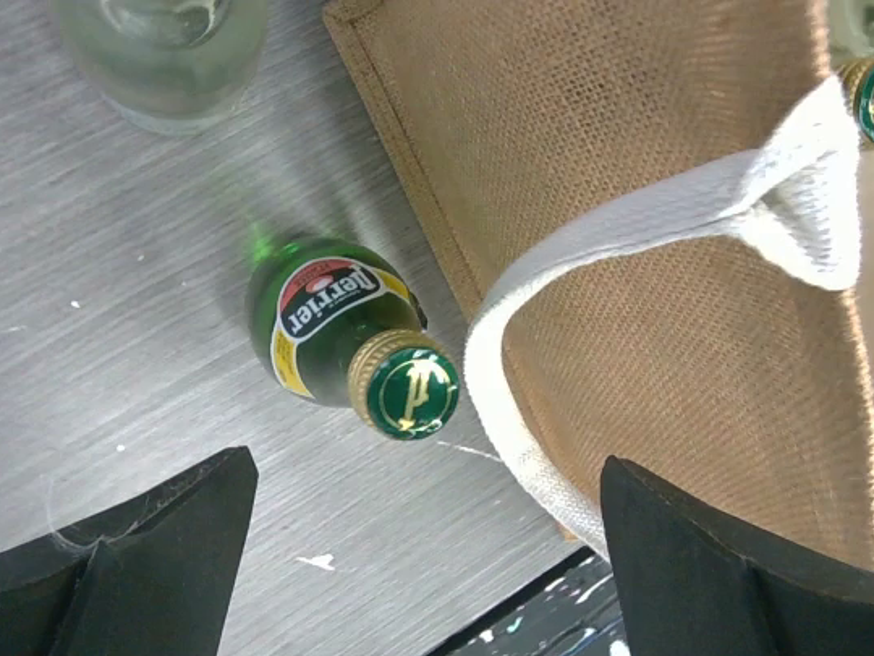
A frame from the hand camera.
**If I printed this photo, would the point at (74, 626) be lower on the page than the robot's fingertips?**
Yes

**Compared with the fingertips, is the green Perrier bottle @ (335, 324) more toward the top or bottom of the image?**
Top

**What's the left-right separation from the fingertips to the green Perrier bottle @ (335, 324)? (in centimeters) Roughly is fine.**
Left by 3 centimeters

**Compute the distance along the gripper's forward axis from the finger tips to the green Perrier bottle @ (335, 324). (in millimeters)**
Approximately 57 millimeters

